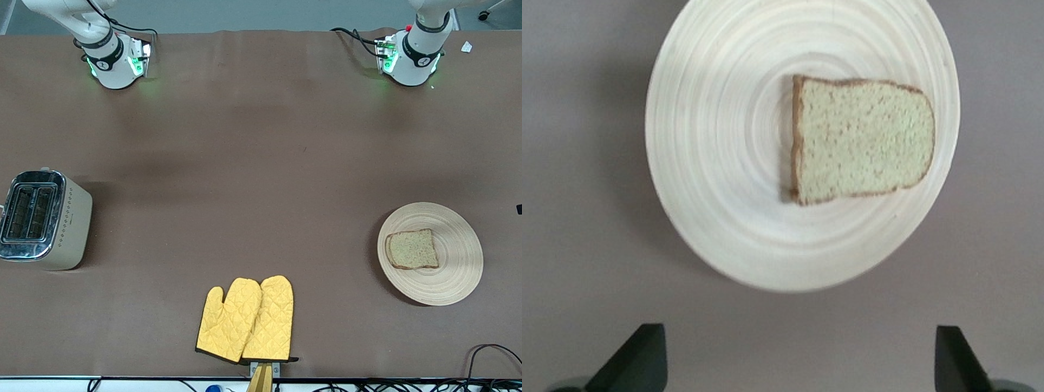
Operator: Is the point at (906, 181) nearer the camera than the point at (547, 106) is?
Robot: no
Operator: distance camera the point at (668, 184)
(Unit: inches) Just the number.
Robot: 14
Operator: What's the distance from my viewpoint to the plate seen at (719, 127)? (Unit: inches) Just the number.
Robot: 15
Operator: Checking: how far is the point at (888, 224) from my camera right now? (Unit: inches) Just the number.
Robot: 18
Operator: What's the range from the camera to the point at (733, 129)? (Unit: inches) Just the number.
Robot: 16
